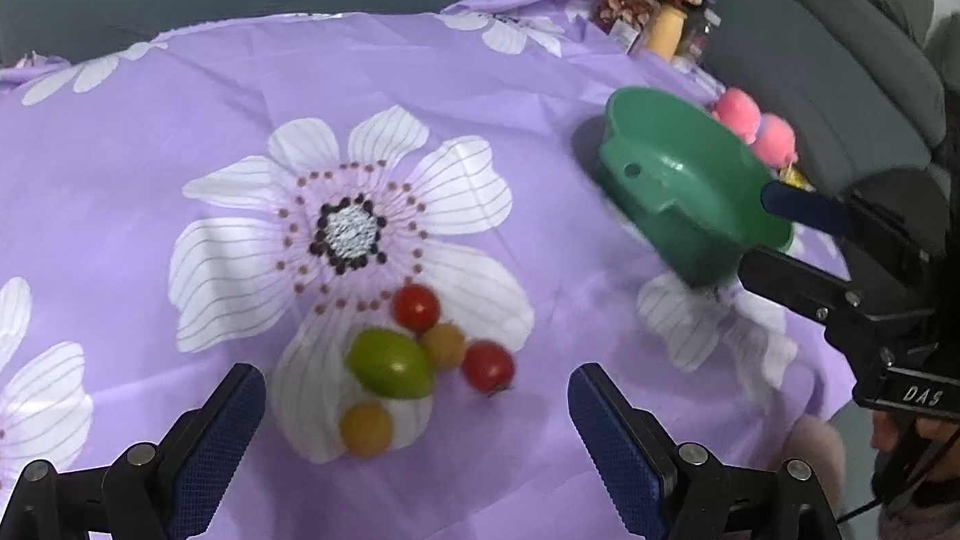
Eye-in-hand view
The bowl at [688, 178] is the destination. Which way should the green fruit at [388, 363] be pushed: left or right? -> right
If we moved the purple flowered cloth at [217, 98] instead of the camera, which way sideways would it need to go to be horizontally centred in the photo? -> right
If the robot picked up the bowl at [688, 178] and set it down at the green fruit at [388, 363], would the object move farther from the camera or closer to the camera? -> closer
Would the green fruit at [388, 363] turn out too wide for fingers spreading to 3 inches? Answer yes or no. -> no
Can you tell whether the purple flowered cloth at [217, 98] is farther from the camera or closer to it than the green fruit at [388, 363]? -> farther
